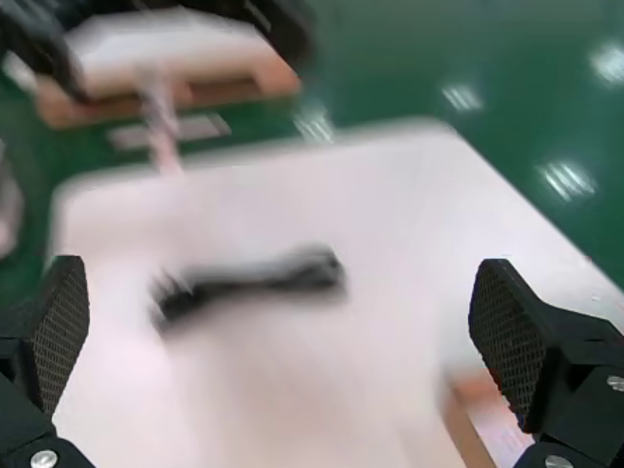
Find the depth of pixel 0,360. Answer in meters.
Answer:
approx. 0.099 m
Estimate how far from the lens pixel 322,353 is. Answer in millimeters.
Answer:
approx. 575 mm
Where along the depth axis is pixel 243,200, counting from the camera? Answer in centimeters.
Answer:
approx. 77.7 cm
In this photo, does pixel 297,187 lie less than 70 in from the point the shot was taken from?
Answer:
yes
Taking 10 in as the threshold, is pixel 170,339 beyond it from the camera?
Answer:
yes
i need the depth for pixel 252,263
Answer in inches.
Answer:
approx. 26.7 in
